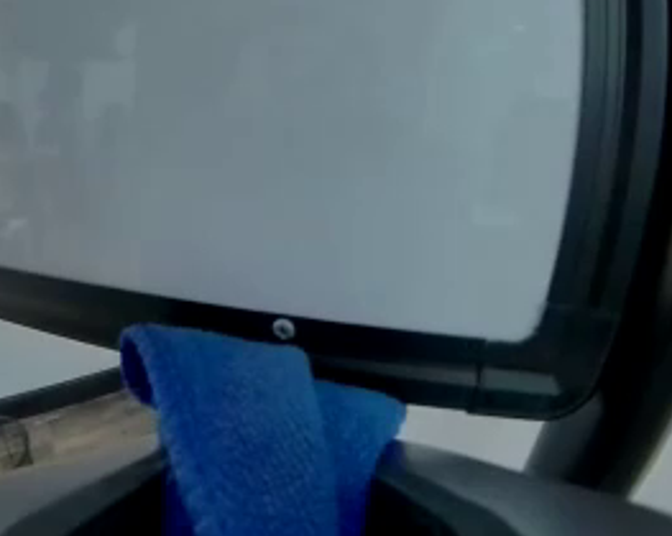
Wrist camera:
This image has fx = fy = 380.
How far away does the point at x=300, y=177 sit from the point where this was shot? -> Around 84 millimeters.
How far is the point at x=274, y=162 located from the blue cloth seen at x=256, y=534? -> Around 77 millimeters.
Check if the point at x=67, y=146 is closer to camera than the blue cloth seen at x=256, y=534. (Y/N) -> N.
